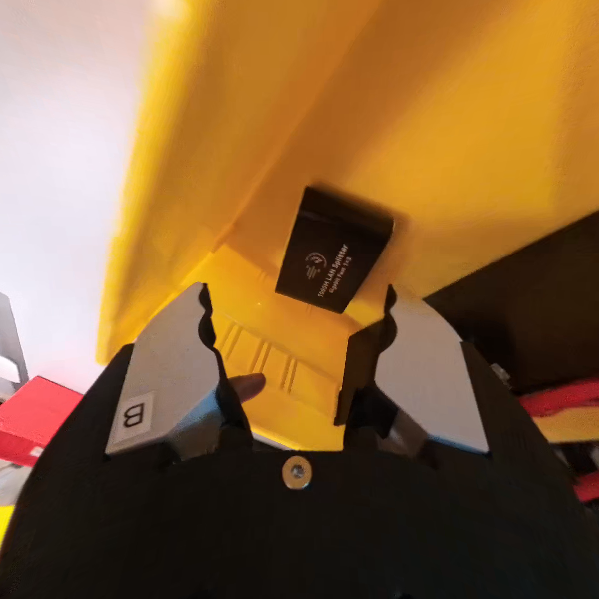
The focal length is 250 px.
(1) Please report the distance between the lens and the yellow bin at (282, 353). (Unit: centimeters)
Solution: Depth: 17.4 cm.
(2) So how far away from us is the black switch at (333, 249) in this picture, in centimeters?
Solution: The camera is 14.0 cm from the black switch at (333, 249).
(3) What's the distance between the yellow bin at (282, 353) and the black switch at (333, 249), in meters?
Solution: They're about 0.080 m apart.
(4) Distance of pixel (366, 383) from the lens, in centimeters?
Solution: I'd say 16.9 cm.
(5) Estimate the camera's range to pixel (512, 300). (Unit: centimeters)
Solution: Estimated at 12.4 cm.
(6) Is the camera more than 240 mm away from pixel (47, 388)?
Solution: yes
